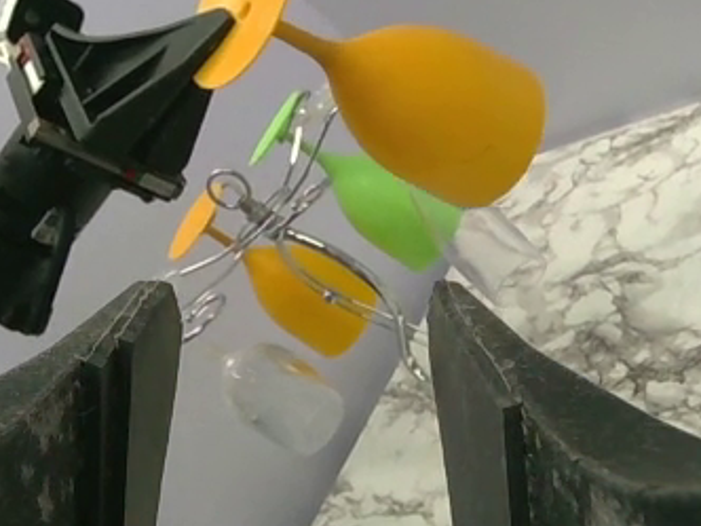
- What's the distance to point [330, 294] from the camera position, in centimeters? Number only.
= 68.3
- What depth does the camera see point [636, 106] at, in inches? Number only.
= 36.4
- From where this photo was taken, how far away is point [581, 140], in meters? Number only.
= 0.999
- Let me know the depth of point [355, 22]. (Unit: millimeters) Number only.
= 1029
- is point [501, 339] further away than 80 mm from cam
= Yes.
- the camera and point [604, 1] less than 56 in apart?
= Yes.
